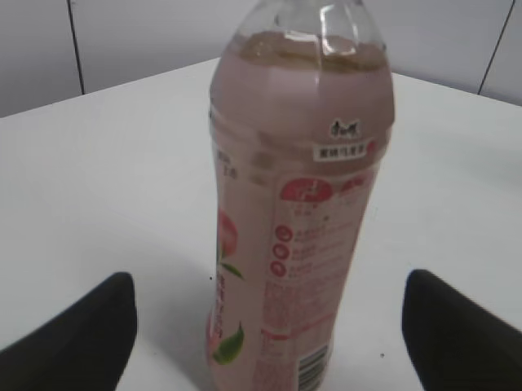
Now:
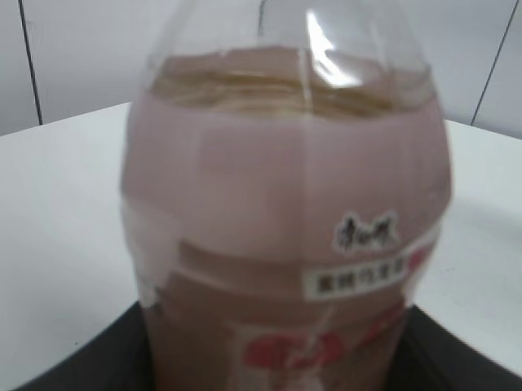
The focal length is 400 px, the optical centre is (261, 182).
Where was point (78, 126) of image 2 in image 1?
[121, 95]
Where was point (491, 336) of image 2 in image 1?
[466, 261]
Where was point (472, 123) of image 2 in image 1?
[479, 92]
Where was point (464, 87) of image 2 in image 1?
[471, 59]
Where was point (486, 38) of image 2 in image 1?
[493, 12]
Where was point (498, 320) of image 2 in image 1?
[474, 250]
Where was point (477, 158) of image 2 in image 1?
[478, 124]
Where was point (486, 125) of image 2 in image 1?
[491, 95]
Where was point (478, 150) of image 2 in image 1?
[480, 117]
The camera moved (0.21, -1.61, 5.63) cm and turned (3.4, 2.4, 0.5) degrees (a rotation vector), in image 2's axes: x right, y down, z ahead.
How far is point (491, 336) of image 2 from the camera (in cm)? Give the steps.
In image 1: (466, 261)
Lens distortion: small
Without the rotation = (466, 261) rotated by (-3.4, -2.4, -0.5) degrees = (449, 282)
Shift in y = 282 - 336 = -54 px
Pixels from centre = 282 - 182 = 100 px
Depth = (focal length × move down - pixels from centre × move ahead) / shift = (400 × (-1.61) - 100 × 5.63) / (-54) = (-644 - 563) / (-54) = -1207 / (-54) = 22.4 cm
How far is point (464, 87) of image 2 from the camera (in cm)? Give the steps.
In image 1: (471, 59)
Lens distortion: small
Without the rotation = (471, 59) rotated by (-3.4, -2.4, -0.5) degrees = (446, 85)
Shift in x = 446 - 464 = -18 px
Pixels from centre = 446 - 261 = 185 px
Depth = (focal length × move right - pixels from centre × move ahead) / shift = (400 × 0.21 - 185 × 5.63) / (-18) = (84 - 1041.55) / (-18) = -957.55 / (-18) = 53.2 cm
